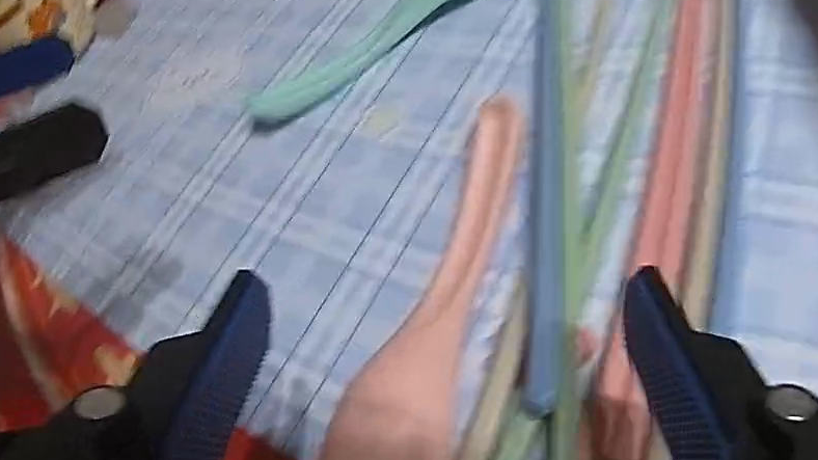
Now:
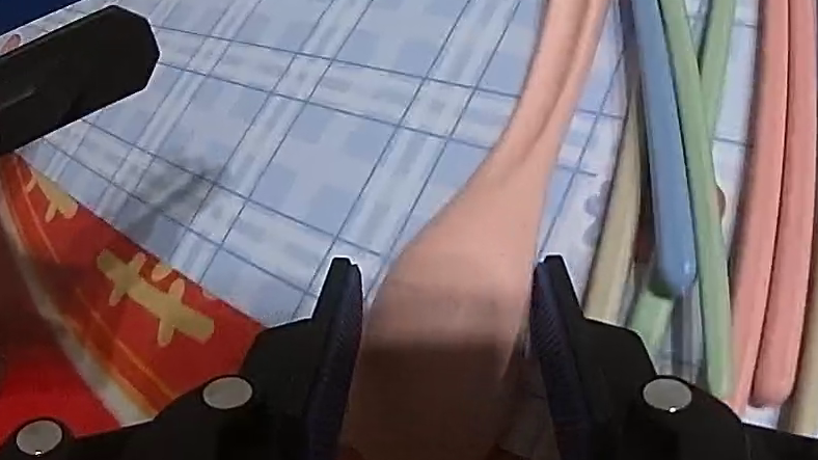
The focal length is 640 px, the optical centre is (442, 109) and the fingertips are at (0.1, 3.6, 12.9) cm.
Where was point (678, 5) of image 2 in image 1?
[573, 179]
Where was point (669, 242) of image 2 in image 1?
[537, 372]
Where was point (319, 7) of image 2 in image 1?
[291, 158]
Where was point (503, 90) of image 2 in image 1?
[431, 245]
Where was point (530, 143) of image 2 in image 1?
[452, 291]
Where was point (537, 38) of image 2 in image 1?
[459, 204]
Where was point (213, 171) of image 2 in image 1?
[196, 291]
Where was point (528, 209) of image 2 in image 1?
[448, 345]
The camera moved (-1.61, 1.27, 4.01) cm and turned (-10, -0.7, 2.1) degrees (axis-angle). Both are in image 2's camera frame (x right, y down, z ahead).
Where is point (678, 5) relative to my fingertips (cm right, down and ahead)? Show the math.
Match in image 1: (573, 179)
Lens distortion: too large to triangulate
Depth ~ 14.8 cm
Right of the camera ~ 5.8 cm
Down from the camera ~ -2.6 cm
From the fingertips = (right, down, depth) - fingertips = (5.8, -2.6, 14.8) - (0.1, 3.6, 12.9) = (5.7, -6.2, 1.9) cm
Between the fingers? no
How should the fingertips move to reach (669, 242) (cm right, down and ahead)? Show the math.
Match in image 1: (537, 372)
Lens distortion: noticeable, but triangulation still works here
Without the rotation = (537, 372) rotated by (10, 0.7, -2.1) degrees = (547, 246)
Shift in x = 547 - 669 = -122 px
Pixels from centre = 547 - 442 = 105 px
Depth = (focal length * move right - pixels from centre * move ahead) / shift = (640 * (-1.61) - 105 * 4.01) / (-122) = (-1030.4 - 421.05) / (-122) = -1451.45 / (-122) = 11.9 cm
Right of the camera ~ 4.5 cm
Down from the camera ~ 2.6 cm
From the fingertips = (right, down, depth) - fingertips = (4.5, 2.6, 11.9) - (0.1, 3.6, 12.9) = (4.4, -1.0, -1.0) cm
Between the fingers? maybe
